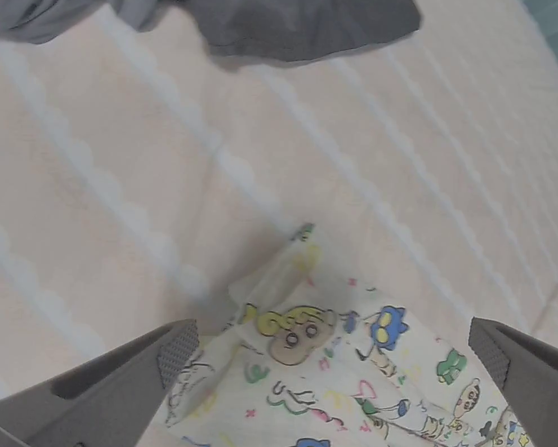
farther one between the spot at pixel (416, 389) and the spot at pixel (476, 23) - The spot at pixel (476, 23).
more distant of the spot at pixel (404, 201) / the spot at pixel (112, 75) - The spot at pixel (404, 201).
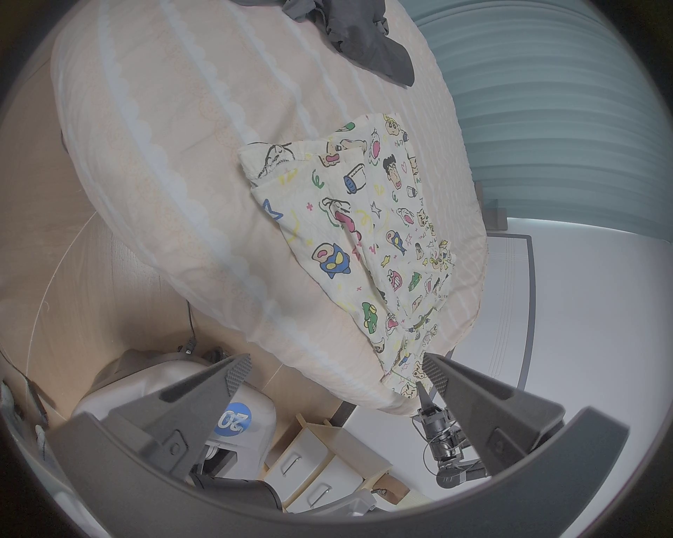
farther one between the spot at pixel (315, 378) and the spot at pixel (440, 131) - The spot at pixel (440, 131).
more distant of the spot at pixel (368, 387) / the spot at pixel (187, 329) - The spot at pixel (187, 329).
